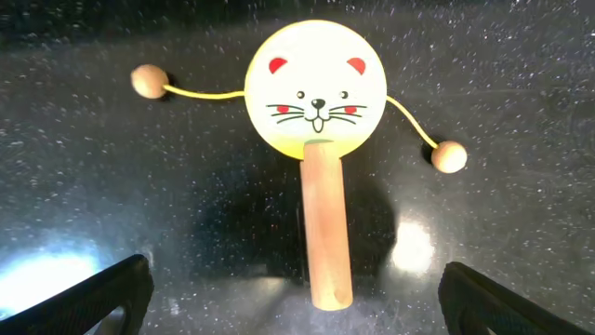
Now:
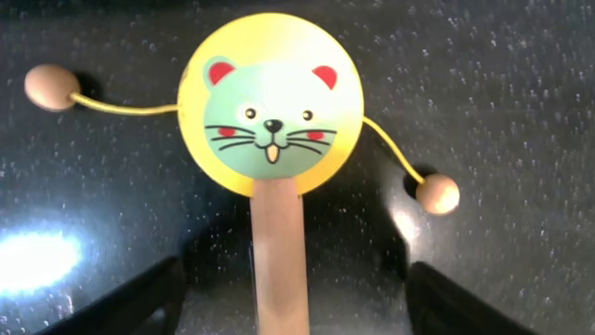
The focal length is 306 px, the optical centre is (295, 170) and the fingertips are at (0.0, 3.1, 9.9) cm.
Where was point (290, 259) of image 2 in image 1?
[334, 205]
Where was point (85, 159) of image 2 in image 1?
[167, 138]
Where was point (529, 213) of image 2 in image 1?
[527, 174]
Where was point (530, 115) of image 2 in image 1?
[520, 94]
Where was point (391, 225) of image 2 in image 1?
[412, 186]
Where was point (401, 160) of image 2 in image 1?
[418, 131]
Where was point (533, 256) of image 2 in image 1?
[533, 211]
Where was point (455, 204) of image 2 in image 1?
[464, 163]
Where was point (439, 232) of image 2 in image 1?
[452, 192]
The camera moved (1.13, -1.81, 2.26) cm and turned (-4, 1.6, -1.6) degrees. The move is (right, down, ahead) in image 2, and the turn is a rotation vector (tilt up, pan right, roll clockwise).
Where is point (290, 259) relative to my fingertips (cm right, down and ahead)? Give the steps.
Match in image 1: (334, 205)
Lens distortion: small
With the camera's turn undone = (334, 205) rotated by (4, -1.6, 1.6) degrees = (324, 184)
Disparity in y = 184 - 259 = -75 px
Pixels from centre = 184 - 170 = 14 px
Depth = (focal length * move down - pixels from centre * move ahead) / disparity = (306 * (-1.81) - 14 * 2.26) / (-75) = (-553.86 - 31.64) / (-75) = -585.5 / (-75) = 7.8 cm
Right of the camera = (x - centre x) * depth / focal length = (290 - 295) * 7.8 / 306 = -0.1 cm
Down from the camera = (y - centre y) * depth / focal length = (259 - 170) * 7.8 / 306 = 2.3 cm
From the fingertips = (right, down, depth) - fingertips = (-0.1, 2.3, 7.8) - (0.0, 3.1, 9.9) = (-0.1, -0.8, -2.1) cm
If I closed now, would that point be between the fingertips? maybe
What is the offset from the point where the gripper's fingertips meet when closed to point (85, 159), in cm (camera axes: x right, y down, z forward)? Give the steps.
Match in image 1: (167, 138)
Lens distortion: small
With the camera's turn undone = (167, 138) rotated by (4, -1.6, 1.6) degrees = (157, 112)
Disparity in x = 157 - 85 = 72 px
Pixels from centre = 157 - 295 = -138 px
Depth = (focal length * move right - pixels from centre * move ahead) / disparity = (306 * 1.13 - (-138) * 2.26) / 72 = (345.78 - (-311.88)) / 72 = 657.66 / 72 = 9.1 cm
Right of the camera = (x - centre x) * depth / focal length = (85 - 295) * 9.1 / 306 = -6.2 cm
Down from the camera = (y - centre y) * depth / focal length = (159 - 170) * 9.1 / 306 = -0.3 cm
From the fingertips = (right, down, depth) - fingertips = (-6.2, -0.3, 9.1) - (0.0, 3.1, 9.9) = (-6.2, -3.4, -0.8) cm
If I closed now, would that point be between the fingertips? no
